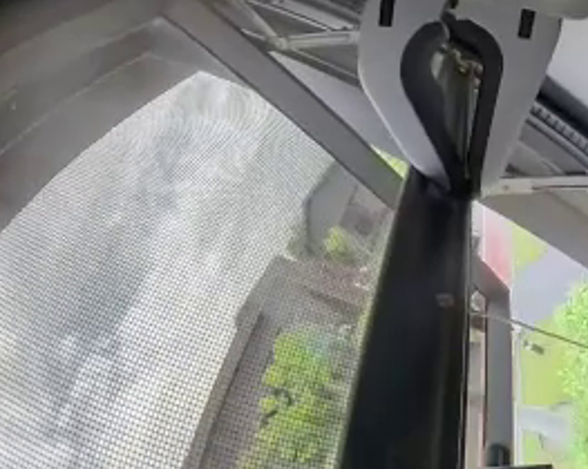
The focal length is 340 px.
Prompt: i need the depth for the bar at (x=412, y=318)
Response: 123 millimeters.

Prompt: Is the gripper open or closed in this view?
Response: The gripper's state isn't clear, because its fingertips can't be made out plainly.

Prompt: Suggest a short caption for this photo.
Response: Tilted view through a mesh screen

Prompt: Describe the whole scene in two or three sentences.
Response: The camera looks at a tilted angle through a fine mesh screen set in a frame, with cloudy brightness and green foliage beyond it. A dark vertical bar runs down the right of centre, below a pale piece with a dark teardrop-shaped opening. More greenery shows at the right edge.

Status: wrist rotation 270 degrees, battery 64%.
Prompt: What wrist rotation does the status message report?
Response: The wrist rotation is reported as 270 degrees.

